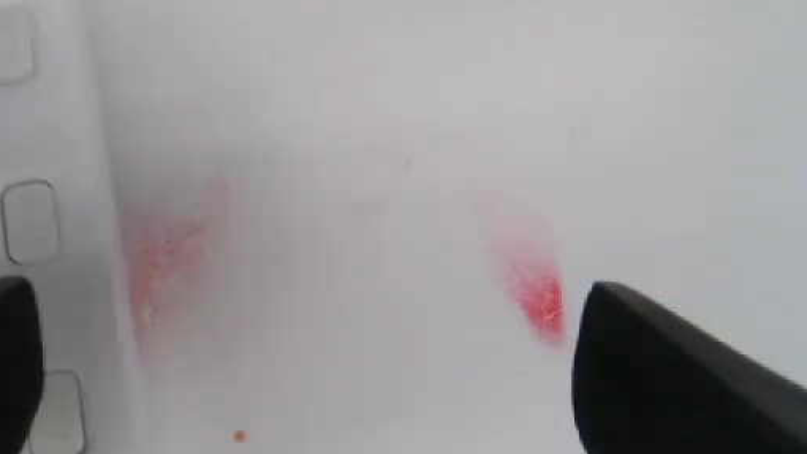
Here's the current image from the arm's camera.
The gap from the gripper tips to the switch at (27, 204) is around 3.4 in.
